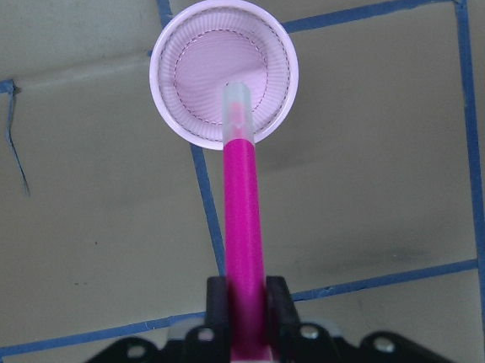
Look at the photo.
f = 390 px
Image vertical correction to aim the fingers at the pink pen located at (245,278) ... Up
